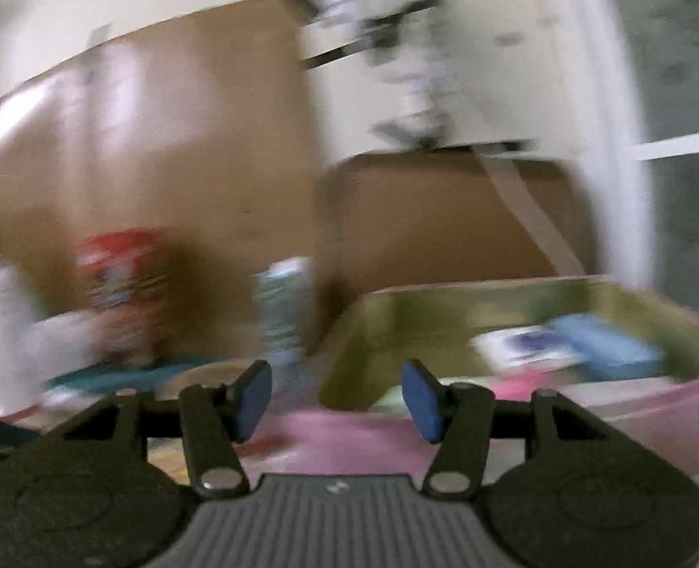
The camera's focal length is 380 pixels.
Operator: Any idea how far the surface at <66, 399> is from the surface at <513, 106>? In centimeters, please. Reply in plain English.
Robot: It's about 69.9cm.
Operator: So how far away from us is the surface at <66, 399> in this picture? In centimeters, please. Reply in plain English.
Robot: I'd say 34.4cm.
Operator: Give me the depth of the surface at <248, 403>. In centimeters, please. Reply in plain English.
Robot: The surface at <248, 403> sits about 9.9cm away.
